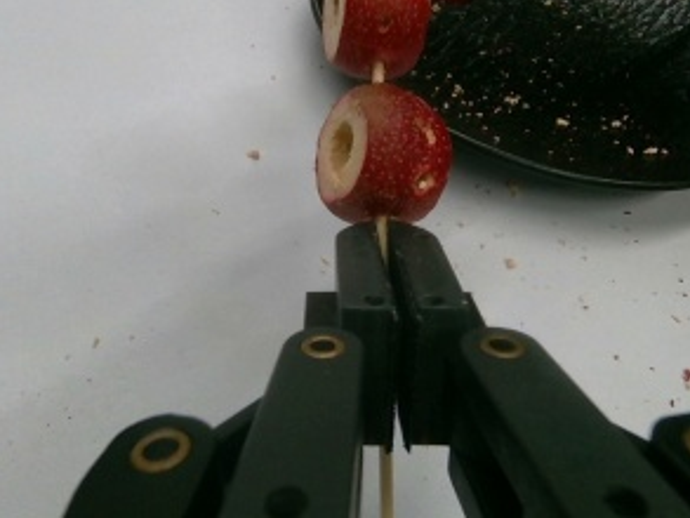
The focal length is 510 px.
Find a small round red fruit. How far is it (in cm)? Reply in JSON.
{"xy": [382, 151], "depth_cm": 8.4}
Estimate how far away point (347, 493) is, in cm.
4.8
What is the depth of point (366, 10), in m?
0.092
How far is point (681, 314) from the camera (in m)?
0.167
